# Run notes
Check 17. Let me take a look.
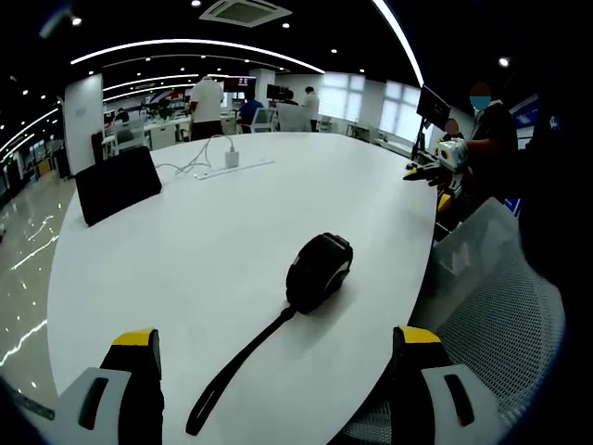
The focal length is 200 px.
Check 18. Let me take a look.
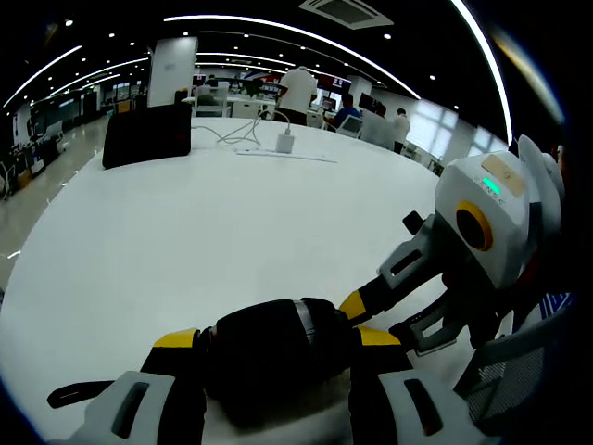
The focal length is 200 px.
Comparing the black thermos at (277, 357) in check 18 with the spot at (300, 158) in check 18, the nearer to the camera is the black thermos at (277, 357) in check 18.
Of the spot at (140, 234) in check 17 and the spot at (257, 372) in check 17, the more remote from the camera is the spot at (140, 234) in check 17.
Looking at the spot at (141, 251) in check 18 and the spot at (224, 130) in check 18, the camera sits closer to the spot at (141, 251) in check 18.
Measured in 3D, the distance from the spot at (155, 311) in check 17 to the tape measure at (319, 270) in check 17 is 205 mm.
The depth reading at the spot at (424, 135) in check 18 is 3963 mm.
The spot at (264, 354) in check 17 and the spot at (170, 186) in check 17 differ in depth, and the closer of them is the spot at (264, 354) in check 17.
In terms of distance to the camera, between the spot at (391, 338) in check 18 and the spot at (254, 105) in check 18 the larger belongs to the spot at (254, 105) in check 18.
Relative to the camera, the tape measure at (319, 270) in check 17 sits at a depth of 197 mm.
